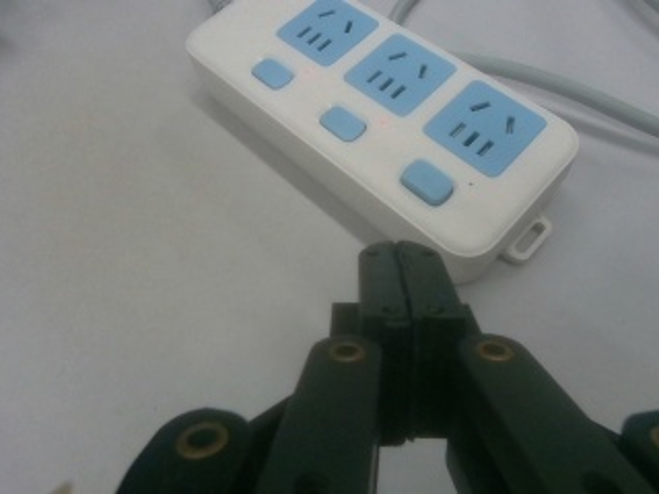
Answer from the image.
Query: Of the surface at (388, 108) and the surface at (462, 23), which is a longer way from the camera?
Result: The surface at (462, 23).
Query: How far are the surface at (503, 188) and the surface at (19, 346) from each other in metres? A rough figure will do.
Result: 0.20 meters.
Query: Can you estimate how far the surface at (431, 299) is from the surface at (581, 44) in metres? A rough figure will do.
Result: 0.20 meters.
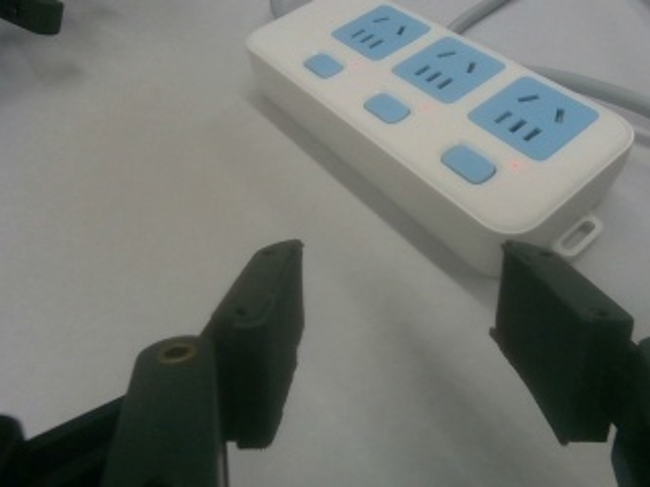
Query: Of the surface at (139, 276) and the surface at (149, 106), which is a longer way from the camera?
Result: The surface at (149, 106).
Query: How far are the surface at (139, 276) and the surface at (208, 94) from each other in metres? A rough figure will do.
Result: 0.11 meters.
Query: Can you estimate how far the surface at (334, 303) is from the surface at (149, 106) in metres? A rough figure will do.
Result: 0.16 meters.
